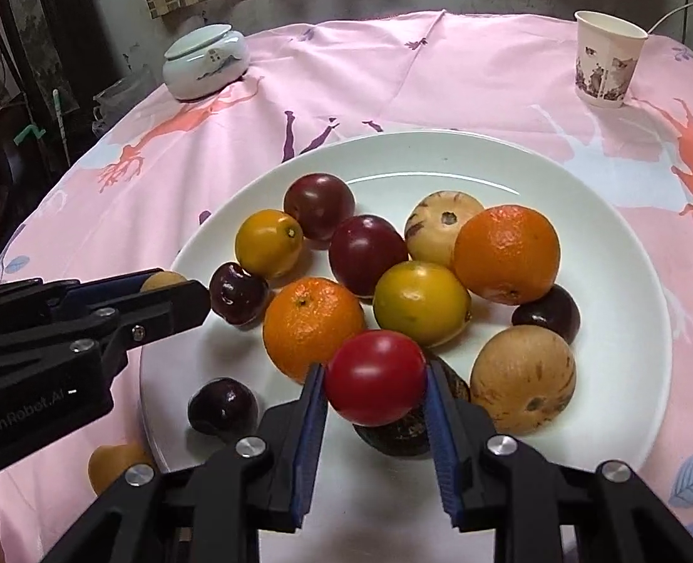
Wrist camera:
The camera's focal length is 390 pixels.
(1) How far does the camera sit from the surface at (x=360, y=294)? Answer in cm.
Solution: About 18.6cm
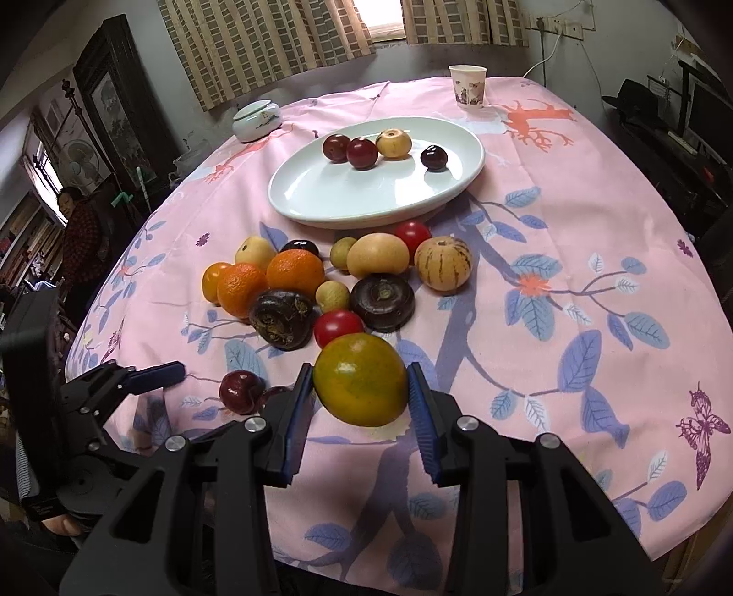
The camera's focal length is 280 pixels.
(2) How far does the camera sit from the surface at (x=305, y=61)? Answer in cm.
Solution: About 78.0cm
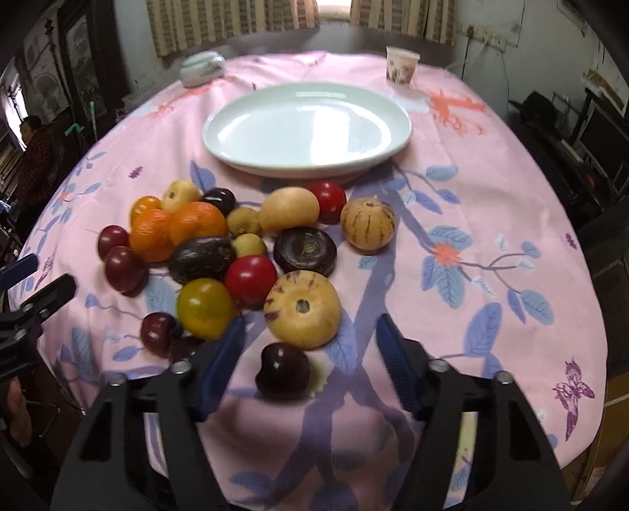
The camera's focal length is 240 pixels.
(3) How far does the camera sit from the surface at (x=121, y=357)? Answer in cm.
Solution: About 11.8cm
